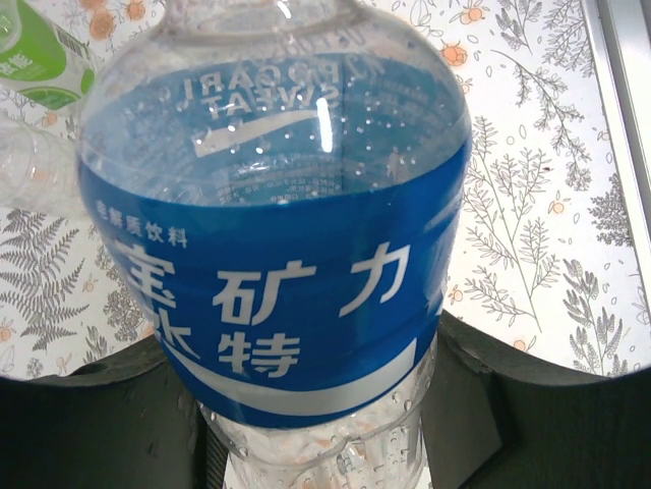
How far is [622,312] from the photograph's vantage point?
0.926 feet

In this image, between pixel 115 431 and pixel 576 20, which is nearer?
pixel 115 431

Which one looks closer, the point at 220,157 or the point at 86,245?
the point at 220,157

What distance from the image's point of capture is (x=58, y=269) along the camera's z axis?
37.4 cm

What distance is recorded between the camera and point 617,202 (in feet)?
0.950

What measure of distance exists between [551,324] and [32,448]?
31.8 centimetres

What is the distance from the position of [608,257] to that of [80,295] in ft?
1.448

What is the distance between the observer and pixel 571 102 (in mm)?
302

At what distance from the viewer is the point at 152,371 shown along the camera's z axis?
7.5cm

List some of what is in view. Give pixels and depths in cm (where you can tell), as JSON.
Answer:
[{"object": "clear bottle", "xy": [31, 164]}, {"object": "green-tinted bottle", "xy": [31, 52], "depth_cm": 30.1}, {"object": "blue-label bottle", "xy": [276, 256]}, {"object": "metal frame rail", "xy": [620, 92], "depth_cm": 29.6}]

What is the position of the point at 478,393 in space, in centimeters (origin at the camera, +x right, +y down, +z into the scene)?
(3.0, 2.8, 7.5)

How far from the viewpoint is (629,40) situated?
0.981 ft

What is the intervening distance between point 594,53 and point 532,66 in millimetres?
45

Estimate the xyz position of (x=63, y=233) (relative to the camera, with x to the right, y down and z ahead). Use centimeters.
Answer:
(-24.6, -1.1, 37.7)

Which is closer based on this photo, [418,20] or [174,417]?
[174,417]

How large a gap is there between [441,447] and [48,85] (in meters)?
0.393

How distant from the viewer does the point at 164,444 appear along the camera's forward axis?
3.05 inches

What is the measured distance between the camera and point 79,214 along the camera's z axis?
0.359 meters
